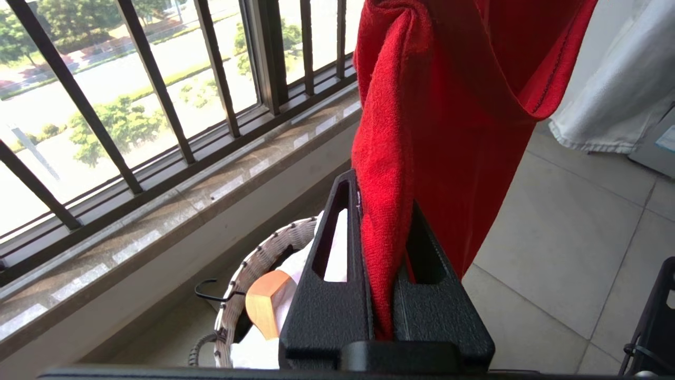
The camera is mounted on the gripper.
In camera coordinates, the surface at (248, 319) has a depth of 65.3 centimetres.
